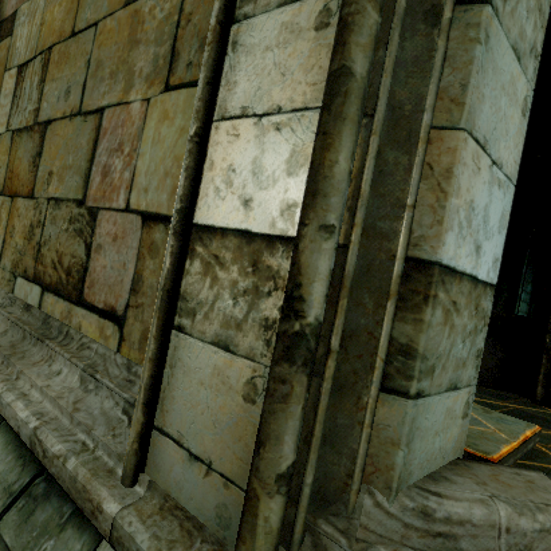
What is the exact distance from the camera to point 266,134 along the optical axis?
112 centimetres

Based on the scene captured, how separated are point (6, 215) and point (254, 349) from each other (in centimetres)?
270

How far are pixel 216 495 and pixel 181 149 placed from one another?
120 centimetres

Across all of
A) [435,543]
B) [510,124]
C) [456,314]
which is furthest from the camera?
[510,124]

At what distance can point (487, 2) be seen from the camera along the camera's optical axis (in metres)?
0.96

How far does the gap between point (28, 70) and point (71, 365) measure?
2.32 meters

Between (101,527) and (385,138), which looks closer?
(385,138)

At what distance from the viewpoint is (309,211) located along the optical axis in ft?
3.10

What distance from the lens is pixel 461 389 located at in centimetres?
121

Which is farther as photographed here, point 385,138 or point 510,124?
point 510,124

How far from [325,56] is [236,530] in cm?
114

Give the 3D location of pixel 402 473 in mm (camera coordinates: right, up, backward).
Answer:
(299, -461, -988)

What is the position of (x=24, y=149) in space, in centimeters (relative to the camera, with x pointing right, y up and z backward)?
(-165, 83, -292)

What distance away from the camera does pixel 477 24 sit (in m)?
0.96

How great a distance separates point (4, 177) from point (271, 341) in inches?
117

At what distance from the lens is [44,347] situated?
214 cm

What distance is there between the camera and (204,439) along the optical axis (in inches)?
44.9

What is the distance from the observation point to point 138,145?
1.90 metres

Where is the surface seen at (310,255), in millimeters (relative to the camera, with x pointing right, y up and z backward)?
(79, 44, -936)

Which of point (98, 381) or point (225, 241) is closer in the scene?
point (225, 241)

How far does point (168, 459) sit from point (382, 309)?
2.44ft

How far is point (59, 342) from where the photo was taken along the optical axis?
6.88 ft

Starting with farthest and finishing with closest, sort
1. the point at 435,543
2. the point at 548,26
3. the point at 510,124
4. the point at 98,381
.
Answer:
the point at 548,26
the point at 98,381
the point at 510,124
the point at 435,543
